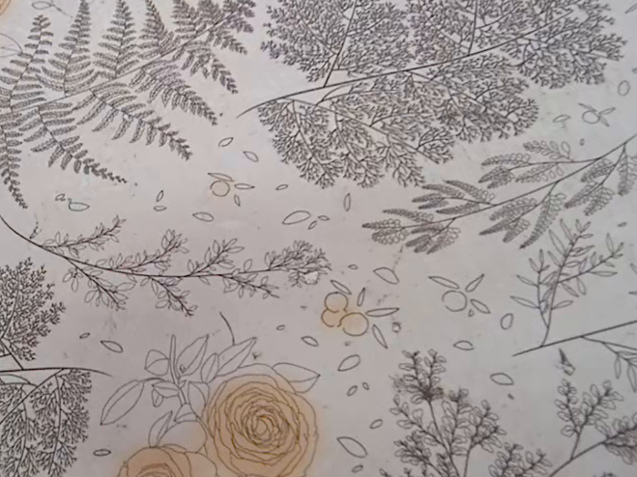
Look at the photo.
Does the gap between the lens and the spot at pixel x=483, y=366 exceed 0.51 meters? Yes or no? no
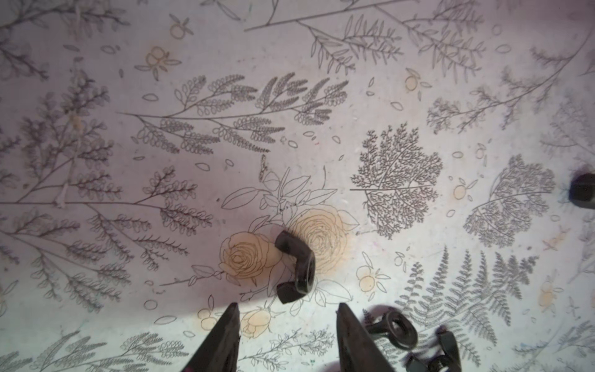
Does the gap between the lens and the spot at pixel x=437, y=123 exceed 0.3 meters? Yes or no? no
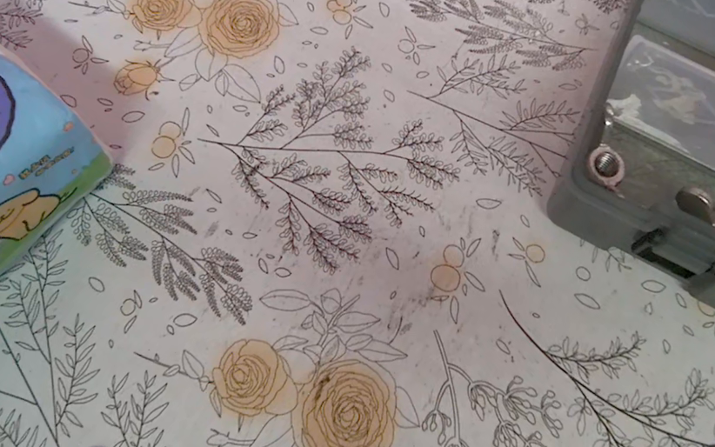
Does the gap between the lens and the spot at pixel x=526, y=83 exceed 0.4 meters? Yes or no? no
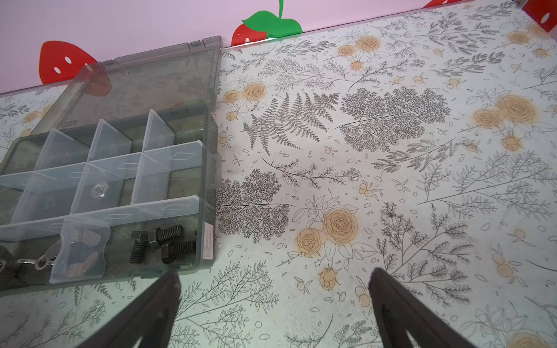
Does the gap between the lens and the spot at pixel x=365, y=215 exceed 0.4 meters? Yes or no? no
